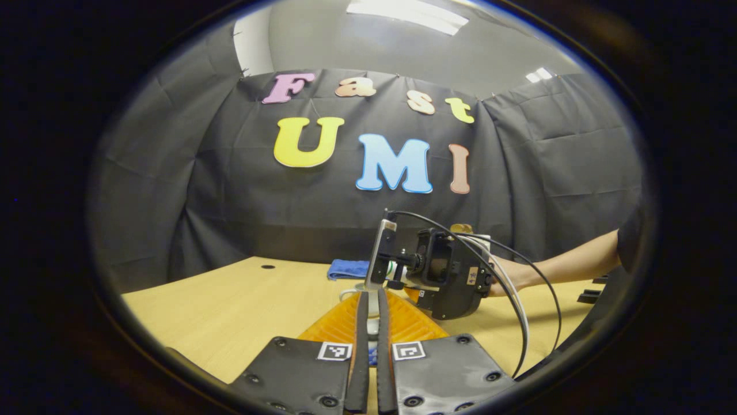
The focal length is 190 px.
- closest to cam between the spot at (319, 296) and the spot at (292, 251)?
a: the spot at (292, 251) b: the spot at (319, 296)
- b
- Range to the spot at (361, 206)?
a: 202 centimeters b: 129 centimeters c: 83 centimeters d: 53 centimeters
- c
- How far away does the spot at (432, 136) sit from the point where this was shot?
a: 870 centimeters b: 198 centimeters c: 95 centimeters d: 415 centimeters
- c
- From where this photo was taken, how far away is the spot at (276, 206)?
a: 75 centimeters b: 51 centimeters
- a
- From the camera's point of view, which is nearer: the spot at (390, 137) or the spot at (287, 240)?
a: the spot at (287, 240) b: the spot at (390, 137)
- a
